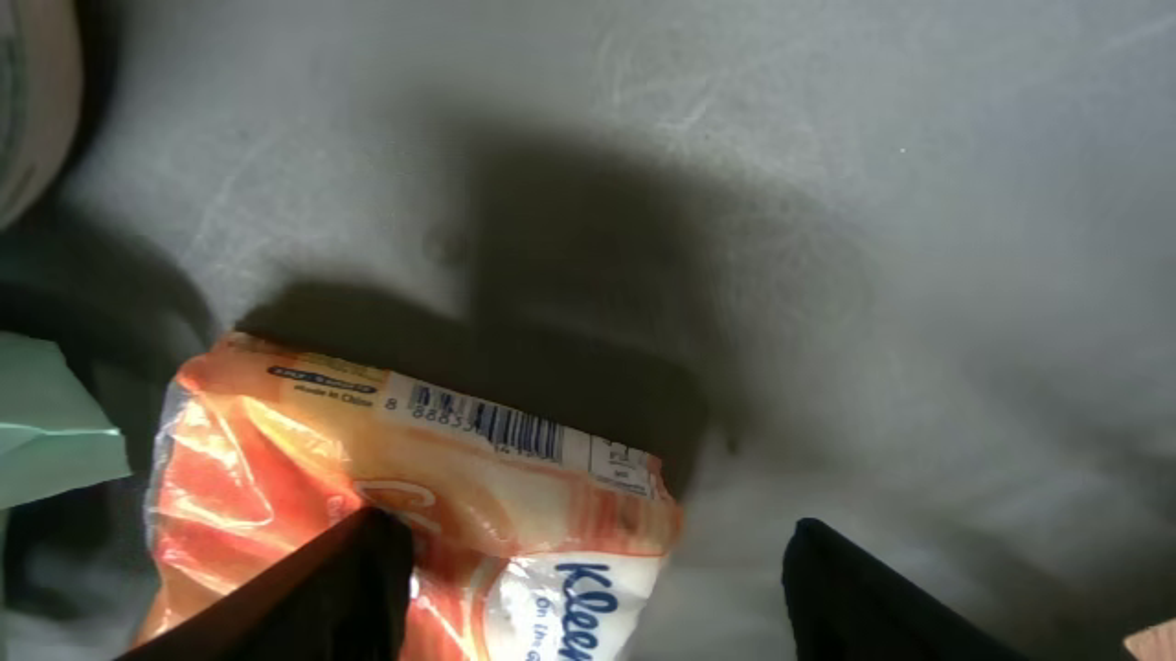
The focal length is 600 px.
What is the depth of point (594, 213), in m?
0.09
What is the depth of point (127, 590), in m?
0.11
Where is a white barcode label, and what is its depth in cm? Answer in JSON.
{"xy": [474, 421], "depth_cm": 9.2}
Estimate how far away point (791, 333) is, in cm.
10.1
